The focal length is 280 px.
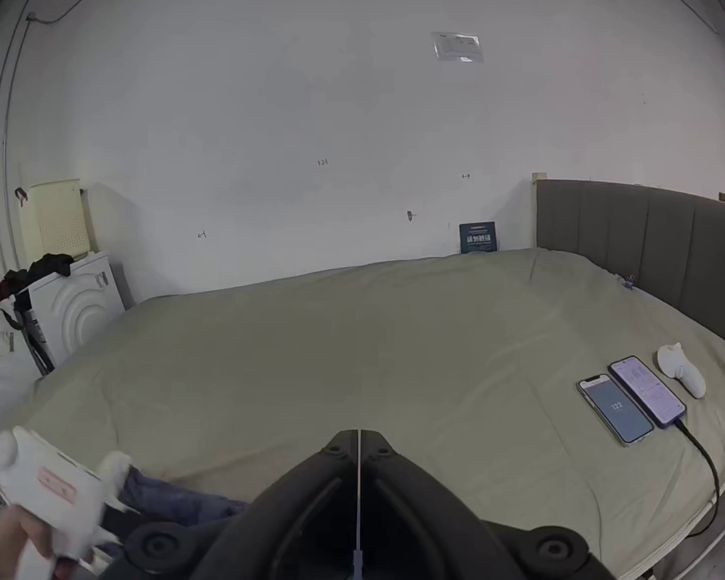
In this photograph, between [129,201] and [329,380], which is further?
[129,201]

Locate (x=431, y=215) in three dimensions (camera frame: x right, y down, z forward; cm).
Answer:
(29.9, -32.9, 119.2)

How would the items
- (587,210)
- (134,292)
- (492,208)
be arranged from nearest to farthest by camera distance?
(587,210) < (492,208) < (134,292)

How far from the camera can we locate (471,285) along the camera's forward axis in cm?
78.0

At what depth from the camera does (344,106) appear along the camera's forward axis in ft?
3.408

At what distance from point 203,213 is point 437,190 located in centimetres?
107.1

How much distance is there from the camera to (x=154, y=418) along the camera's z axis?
390mm

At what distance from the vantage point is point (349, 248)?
1239mm

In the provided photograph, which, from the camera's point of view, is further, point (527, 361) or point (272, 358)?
point (272, 358)

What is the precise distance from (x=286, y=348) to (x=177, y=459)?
0.326 metres

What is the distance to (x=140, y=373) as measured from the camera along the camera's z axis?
1.771 feet

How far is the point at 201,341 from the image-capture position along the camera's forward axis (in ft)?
2.218

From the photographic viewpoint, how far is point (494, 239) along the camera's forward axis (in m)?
1.219

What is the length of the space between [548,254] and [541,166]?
512mm

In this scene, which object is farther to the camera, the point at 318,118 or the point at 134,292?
the point at 134,292

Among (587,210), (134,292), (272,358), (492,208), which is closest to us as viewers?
(272,358)

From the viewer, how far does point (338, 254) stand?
1.247 meters

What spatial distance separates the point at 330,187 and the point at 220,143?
563 mm

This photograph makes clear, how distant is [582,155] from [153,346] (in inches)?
78.07

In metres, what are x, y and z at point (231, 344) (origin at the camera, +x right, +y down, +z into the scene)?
(-0.326, 0.131, 0.644)

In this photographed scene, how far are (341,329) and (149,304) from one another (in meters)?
1.106

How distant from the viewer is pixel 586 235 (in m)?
0.755

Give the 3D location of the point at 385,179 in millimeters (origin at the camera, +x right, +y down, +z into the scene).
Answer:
(98, -472, 1144)
